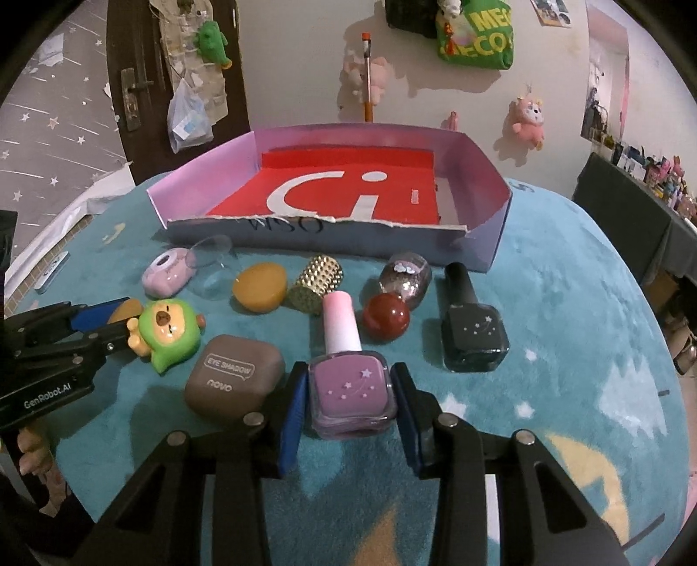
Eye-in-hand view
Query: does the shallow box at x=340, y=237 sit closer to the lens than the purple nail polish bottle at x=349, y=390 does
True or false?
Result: false
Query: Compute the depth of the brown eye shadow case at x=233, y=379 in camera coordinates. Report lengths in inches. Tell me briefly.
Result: The brown eye shadow case at x=233, y=379 is at a depth of 4.6 inches.
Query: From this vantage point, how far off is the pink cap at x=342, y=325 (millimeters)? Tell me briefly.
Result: Measured from the camera, the pink cap at x=342, y=325 is 130 millimeters away.
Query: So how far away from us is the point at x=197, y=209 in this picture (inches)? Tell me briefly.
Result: The point at x=197, y=209 lies at roughly 10.5 inches from the camera.
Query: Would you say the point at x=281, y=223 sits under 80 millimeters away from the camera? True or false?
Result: false
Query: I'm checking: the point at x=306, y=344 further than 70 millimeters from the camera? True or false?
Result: true
